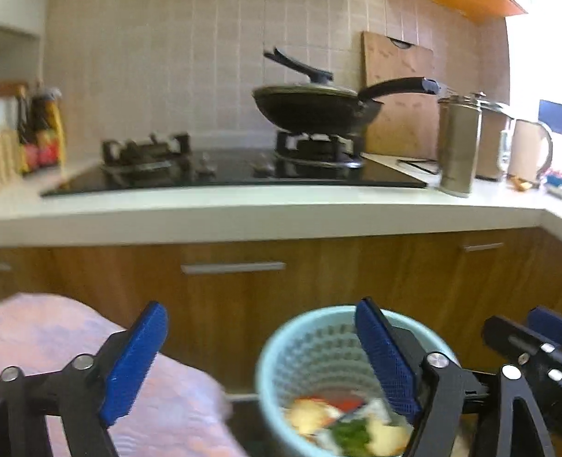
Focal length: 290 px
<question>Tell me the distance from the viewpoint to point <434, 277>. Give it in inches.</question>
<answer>19.4 inches, roughly.</answer>
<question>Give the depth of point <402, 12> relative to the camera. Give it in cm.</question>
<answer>Point <402, 12> sits about 77.3 centimetres away.</answer>
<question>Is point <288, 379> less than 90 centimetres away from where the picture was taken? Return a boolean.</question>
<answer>true</answer>
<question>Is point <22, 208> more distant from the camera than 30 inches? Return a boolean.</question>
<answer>false</answer>
